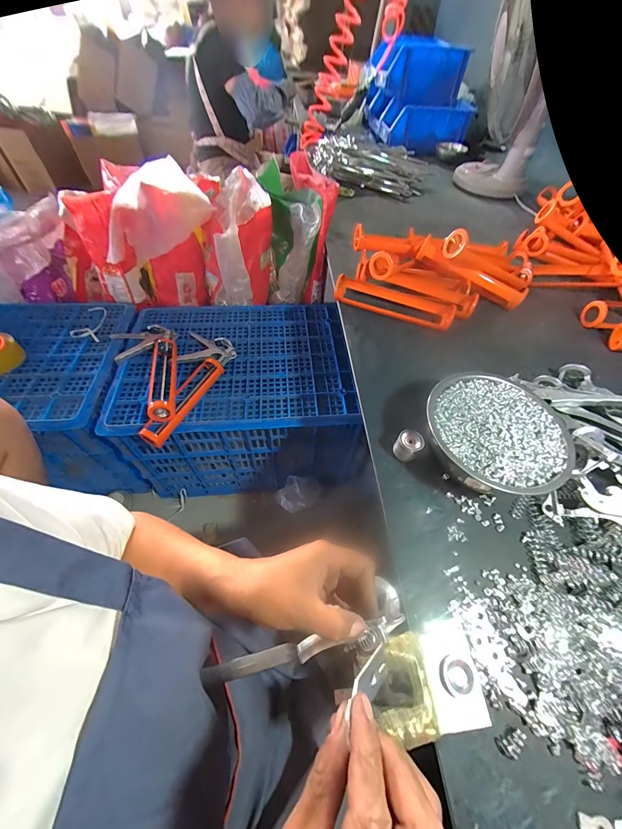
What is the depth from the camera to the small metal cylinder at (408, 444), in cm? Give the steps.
Edge pixels: (407, 429), (407, 463)
Actual size across the view ~ 4.9 cm
Size in pixels = 463 - 429 = 34 px
Focal length ~ 300 px
Depth = focal length * actual size / size in pixels = 300 * 4.9 / 34 = 43.2 cm
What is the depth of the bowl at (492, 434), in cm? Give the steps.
Edge pixels: (430, 434), (571, 434)
Actual size across the view ~ 20.0 cm
Size in pixels = 571 - 430 = 141 px
Depth = focal length * actual size / size in pixels = 300 * 20.0 / 141 = 42.6 cm
